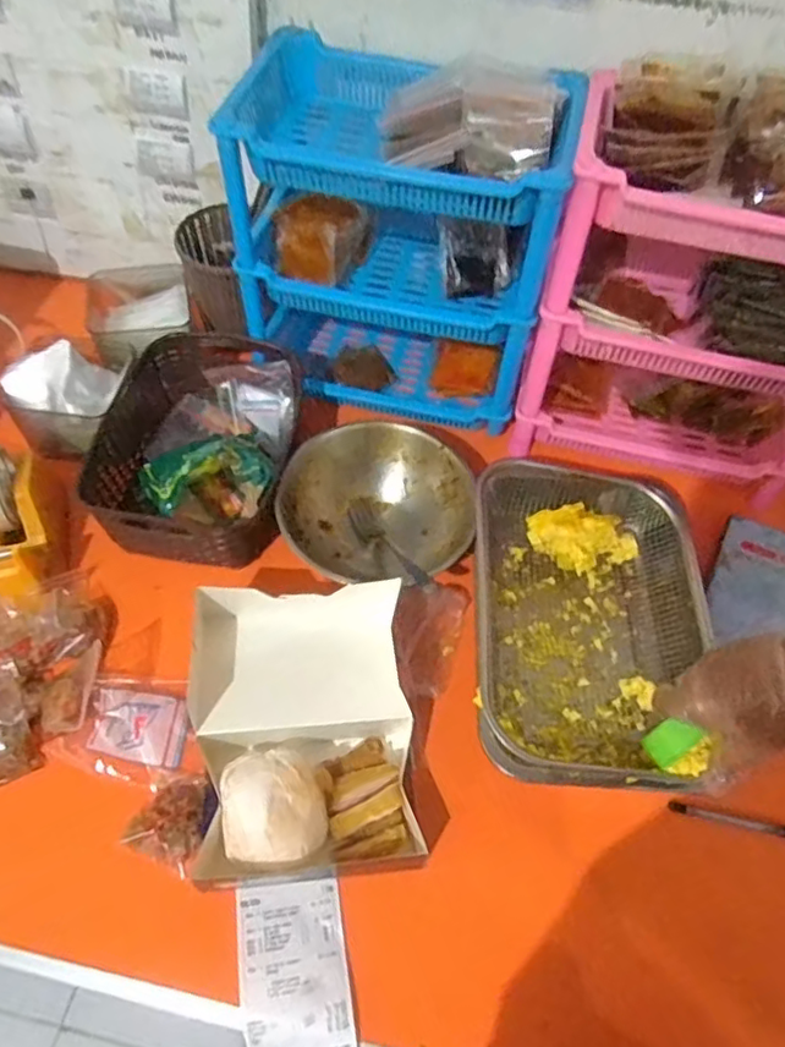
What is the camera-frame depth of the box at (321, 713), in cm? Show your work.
Edge pixels: (303, 594), (303, 874)
Real size parallel to the image plane ≈ 23.5 cm
Size in the image = 874 − 594 = 280 px
Focal length ≈ 700 px
Depth = focal length × real size / size in the image = 700 × 23.5 / 280 = 58.8 cm
